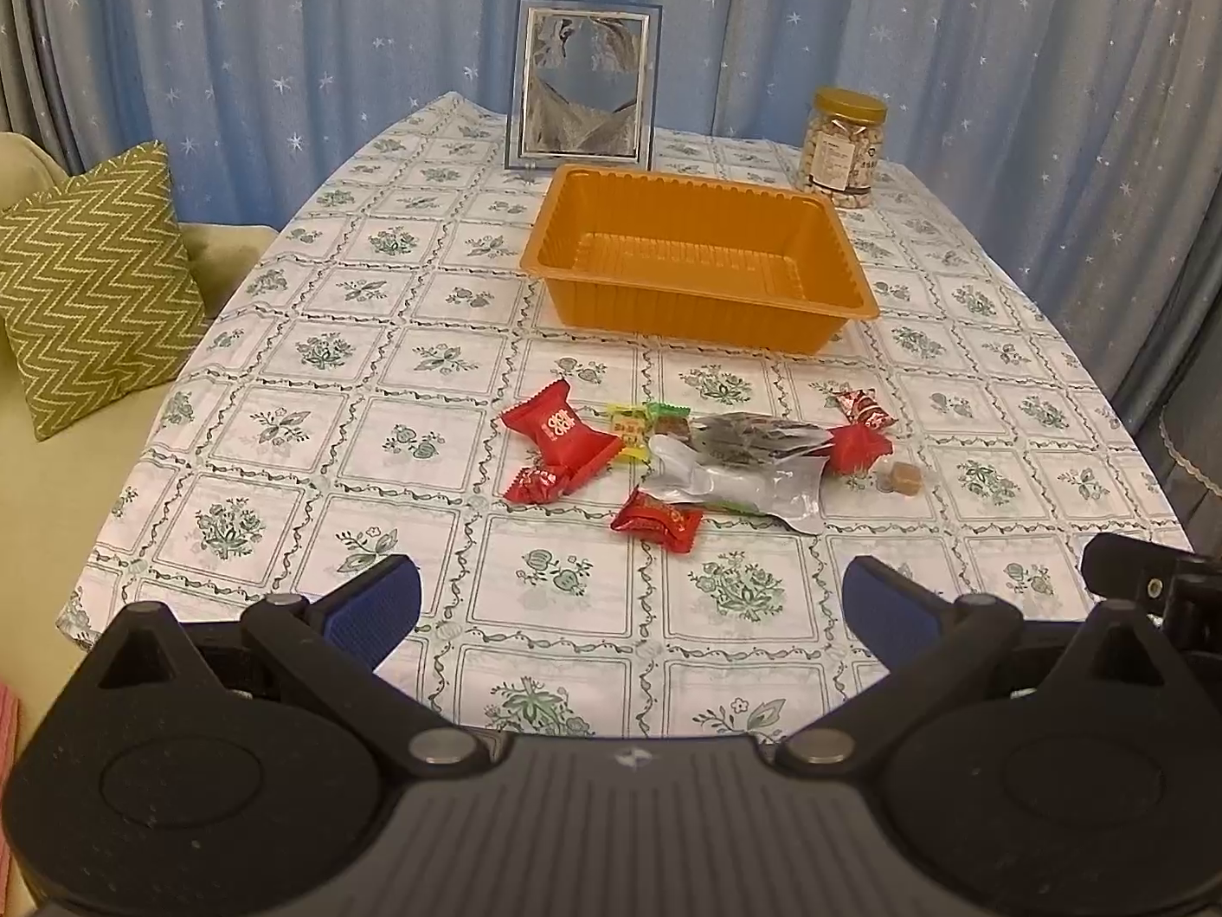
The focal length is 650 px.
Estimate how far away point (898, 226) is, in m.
0.749
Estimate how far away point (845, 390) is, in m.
0.492
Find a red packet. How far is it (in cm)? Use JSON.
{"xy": [563, 433], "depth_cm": 39.3}
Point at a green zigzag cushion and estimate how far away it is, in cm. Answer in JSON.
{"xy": [87, 286], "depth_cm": 73.2}
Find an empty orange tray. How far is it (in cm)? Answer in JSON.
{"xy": [832, 281], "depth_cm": 53.9}
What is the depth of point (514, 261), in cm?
59.1
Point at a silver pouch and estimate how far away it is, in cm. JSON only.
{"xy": [745, 485], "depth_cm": 37.8}
